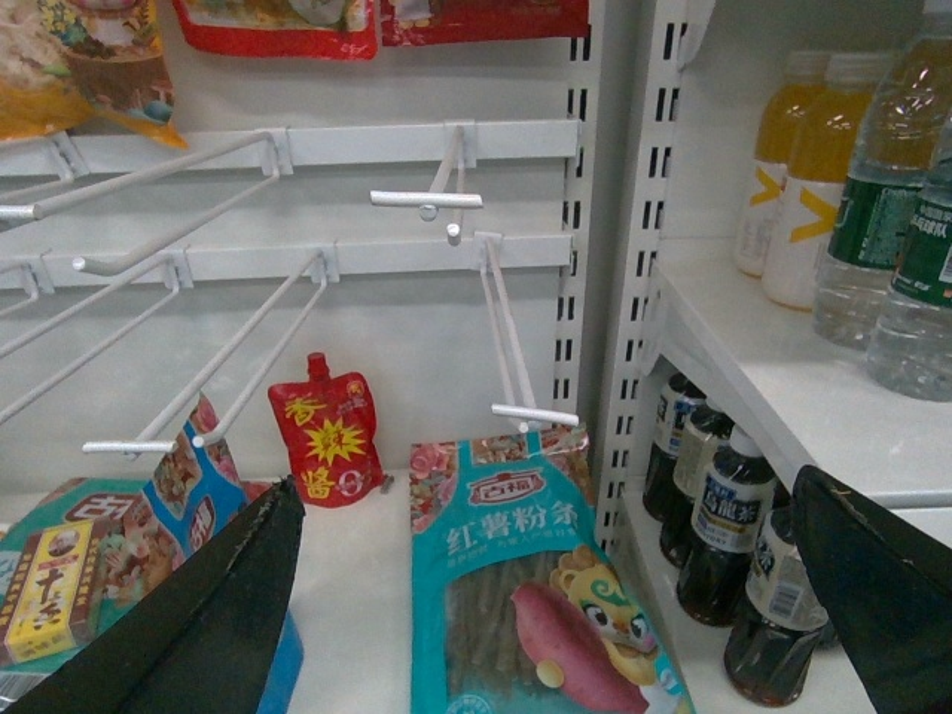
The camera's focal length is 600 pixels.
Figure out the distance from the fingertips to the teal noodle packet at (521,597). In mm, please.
405 millimetres.
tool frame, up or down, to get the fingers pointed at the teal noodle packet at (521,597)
Down.
